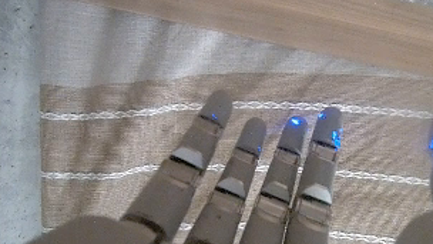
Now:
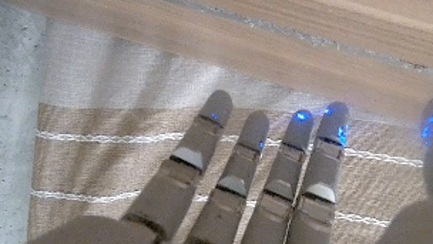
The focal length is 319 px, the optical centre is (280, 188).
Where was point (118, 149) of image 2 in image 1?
[123, 124]
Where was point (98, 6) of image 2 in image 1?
out of view
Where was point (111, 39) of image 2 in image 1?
[106, 11]
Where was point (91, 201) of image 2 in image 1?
[101, 178]
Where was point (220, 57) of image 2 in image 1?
[217, 19]
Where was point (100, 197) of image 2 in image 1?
[109, 174]
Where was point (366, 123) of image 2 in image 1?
[370, 78]
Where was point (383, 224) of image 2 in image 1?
[392, 179]
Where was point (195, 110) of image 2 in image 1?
[197, 78]
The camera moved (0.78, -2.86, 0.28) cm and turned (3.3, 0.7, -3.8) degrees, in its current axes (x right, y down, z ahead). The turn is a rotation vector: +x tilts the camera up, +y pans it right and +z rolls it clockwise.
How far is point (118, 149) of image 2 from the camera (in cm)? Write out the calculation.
In image 1: (123, 124)
Lens distortion: small, but non-square pixels can throw off triangulation
Depth by eye: about 60.2 cm
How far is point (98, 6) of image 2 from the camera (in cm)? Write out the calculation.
In image 1: out of view, so can't triangulate
Depth by eye: about 41.3 cm
